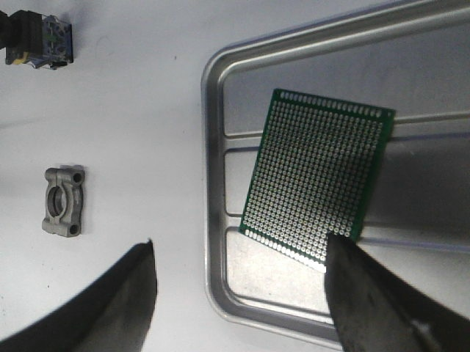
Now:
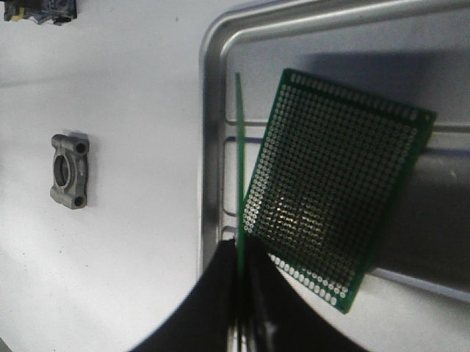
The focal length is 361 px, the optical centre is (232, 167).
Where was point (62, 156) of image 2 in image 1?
[57, 187]
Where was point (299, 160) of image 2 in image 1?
[292, 159]
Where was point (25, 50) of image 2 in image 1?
[13, 94]
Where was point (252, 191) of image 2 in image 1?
[253, 190]
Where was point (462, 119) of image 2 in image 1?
[413, 112]
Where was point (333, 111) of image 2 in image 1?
[317, 117]
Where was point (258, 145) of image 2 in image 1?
[255, 152]
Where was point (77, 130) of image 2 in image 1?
[71, 162]
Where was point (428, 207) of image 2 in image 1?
[397, 180]
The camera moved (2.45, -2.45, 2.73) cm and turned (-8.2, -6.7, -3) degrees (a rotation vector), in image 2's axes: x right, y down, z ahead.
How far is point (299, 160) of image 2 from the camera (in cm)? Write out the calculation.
In image 1: (292, 159)
Lens distortion: small
With the camera's turn undone = (292, 159) rotated by (8.2, 6.7, 3) degrees = (339, 110)
Parallax in y = 110 - 160 = -50 px
Pixels from centre = 110 - 167 = -57 px
Depth = (focal length * move down - pixels from centre * move ahead) / parallax = (361 * (-2.45) - (-57) * 2.73) / (-50) = (-884.45 - (-155.61)) / (-50) = -728.84 / (-50) = 14.6 cm
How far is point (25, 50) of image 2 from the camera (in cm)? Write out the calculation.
In image 1: (13, 94)
Lens distortion: small
With the camera's turn undone = (13, 94) rotated by (8.2, 6.7, 3) degrees = (65, 34)
Parallax in x = 65 - 25 = 40 px
Pixels from centre = 65 - 232 = -167 px
Depth = (focal length * move right - pixels from centre * move ahead) / parallax = (361 * 2.45 - (-167) * 2.73) / 40 = (884.45 - (-455.91)) / 40 = 1340.36 / 40 = 33.5 cm
